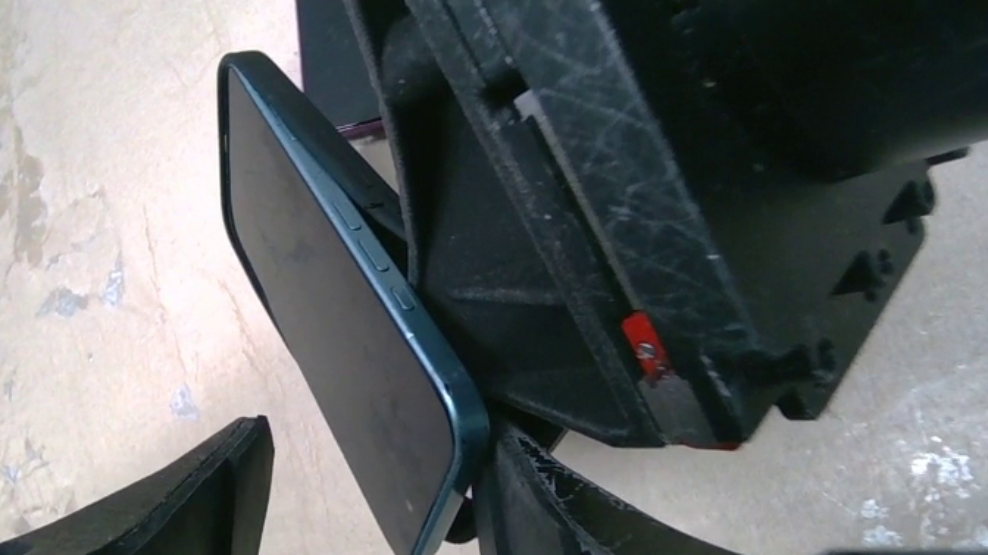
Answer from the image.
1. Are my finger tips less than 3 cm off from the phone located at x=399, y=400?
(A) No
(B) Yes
(B)
